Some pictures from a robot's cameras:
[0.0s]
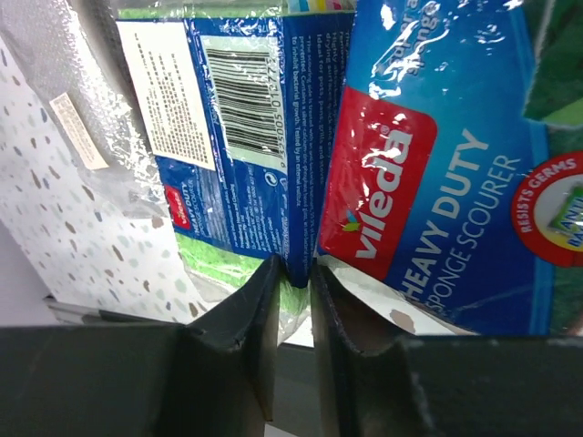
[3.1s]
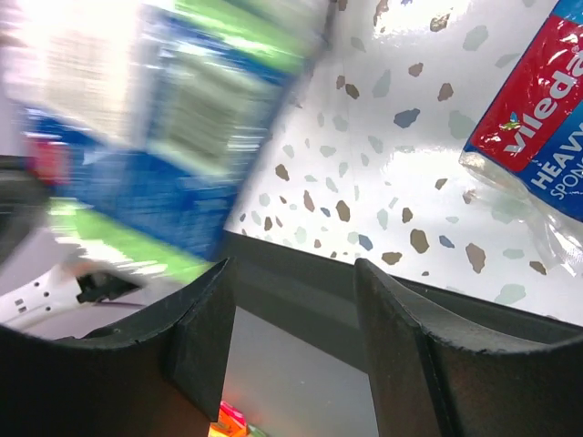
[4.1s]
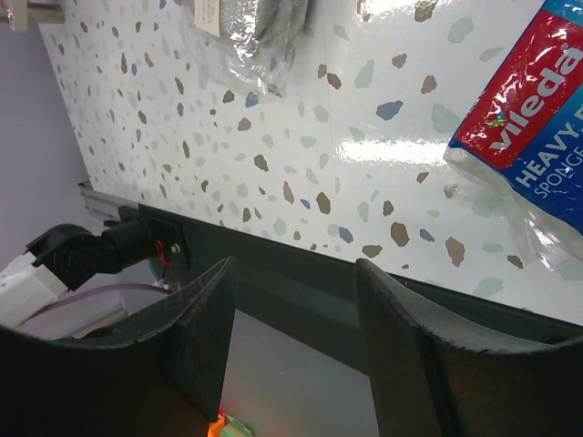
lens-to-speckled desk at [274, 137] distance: 31 centimeters
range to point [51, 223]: 70 centimeters
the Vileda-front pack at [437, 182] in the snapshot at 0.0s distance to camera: 8 centimeters
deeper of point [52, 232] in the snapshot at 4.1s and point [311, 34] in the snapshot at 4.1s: Point [52, 232] in the snapshot at 4.1s
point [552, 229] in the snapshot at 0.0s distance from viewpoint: 7 centimeters
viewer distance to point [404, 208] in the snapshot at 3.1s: 26 centimeters
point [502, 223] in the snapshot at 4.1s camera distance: 21 centimeters
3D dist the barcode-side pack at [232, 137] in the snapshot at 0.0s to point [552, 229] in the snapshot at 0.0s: 9 centimeters
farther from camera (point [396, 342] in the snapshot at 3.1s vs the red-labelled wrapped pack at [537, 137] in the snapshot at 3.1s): The red-labelled wrapped pack at [537, 137] in the snapshot at 3.1s
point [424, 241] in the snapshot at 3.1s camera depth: 26 centimeters
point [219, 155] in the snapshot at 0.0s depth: 12 centimeters
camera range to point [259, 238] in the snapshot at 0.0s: 14 centimeters
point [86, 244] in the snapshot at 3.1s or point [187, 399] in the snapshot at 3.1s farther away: Point [86, 244] in the snapshot at 3.1s
